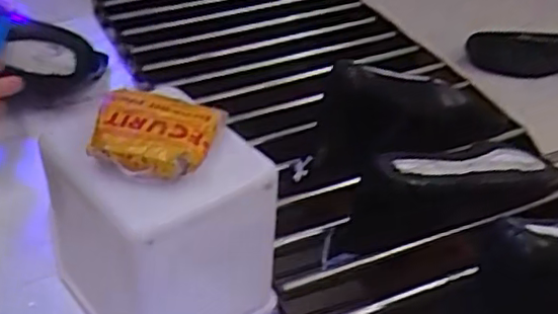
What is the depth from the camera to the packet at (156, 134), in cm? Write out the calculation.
Edges: (95, 120), (209, 151)
True size across the line of sight: about 8.4 cm
Apparent size = sqrt((209 - 95)^2 + (151 - 120)^2) = 118 px
Focal length: about 650 px
Distance from the camera = focal length * true size / apparent size = 650 * 8.4 / 118 = 46.3 cm
